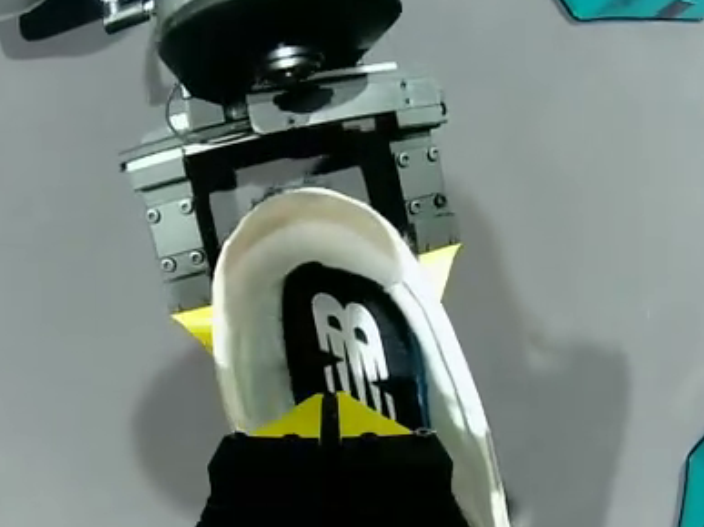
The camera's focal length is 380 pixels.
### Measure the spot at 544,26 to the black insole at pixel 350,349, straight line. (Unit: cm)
26.5

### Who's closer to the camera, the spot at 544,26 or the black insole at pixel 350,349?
black insole at pixel 350,349

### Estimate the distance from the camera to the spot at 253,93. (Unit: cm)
12.4

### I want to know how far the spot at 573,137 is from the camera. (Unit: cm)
21.8

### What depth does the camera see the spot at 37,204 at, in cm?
18.3

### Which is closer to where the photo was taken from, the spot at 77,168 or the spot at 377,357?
spot at 377,357

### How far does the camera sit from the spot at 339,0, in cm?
7.2

